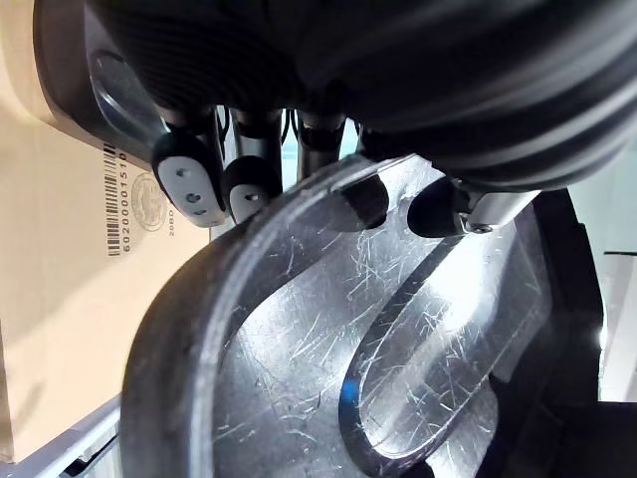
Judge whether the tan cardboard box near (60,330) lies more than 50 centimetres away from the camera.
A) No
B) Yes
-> A) No
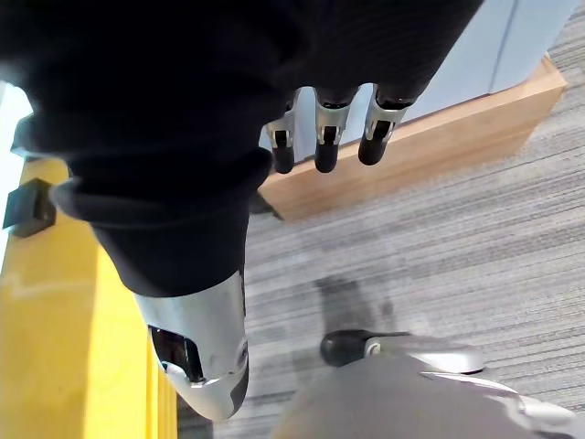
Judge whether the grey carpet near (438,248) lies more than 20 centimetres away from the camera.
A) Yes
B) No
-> A) Yes
